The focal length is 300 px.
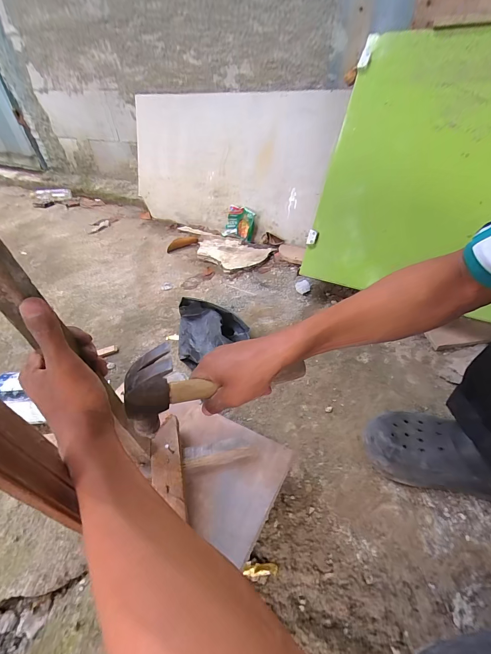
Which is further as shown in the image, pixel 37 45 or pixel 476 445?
pixel 37 45

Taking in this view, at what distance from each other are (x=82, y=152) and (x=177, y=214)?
0.70m

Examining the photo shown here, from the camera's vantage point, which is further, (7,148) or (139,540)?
(7,148)

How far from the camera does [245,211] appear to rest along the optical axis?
44.86 inches

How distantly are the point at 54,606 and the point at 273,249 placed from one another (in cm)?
101.5

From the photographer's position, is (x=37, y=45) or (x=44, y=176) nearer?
(x=37, y=45)

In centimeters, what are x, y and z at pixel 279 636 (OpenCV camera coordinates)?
(1.6, 14.9, 14.5)

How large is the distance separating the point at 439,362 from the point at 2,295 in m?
0.78

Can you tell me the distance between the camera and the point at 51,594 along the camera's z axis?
1.532 feet

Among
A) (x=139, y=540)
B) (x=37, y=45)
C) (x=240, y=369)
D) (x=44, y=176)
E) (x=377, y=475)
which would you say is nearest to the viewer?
(x=139, y=540)

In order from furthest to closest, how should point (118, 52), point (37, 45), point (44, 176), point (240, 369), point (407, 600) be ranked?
point (44, 176), point (37, 45), point (118, 52), point (407, 600), point (240, 369)

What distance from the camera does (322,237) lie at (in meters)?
0.80

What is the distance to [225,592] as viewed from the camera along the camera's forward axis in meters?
0.15

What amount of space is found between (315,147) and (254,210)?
300mm

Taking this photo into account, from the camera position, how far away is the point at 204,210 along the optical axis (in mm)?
1214

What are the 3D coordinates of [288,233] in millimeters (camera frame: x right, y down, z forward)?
(157, -345, 1115)

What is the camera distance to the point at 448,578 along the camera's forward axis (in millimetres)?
422

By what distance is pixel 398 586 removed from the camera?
1.374ft

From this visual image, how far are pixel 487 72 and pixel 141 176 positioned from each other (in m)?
1.16

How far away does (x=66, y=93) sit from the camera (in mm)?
1298

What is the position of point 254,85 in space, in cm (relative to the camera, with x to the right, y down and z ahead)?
(3.2, -90.1, 112.2)

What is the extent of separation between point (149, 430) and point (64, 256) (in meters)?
1.07

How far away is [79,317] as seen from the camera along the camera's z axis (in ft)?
2.92
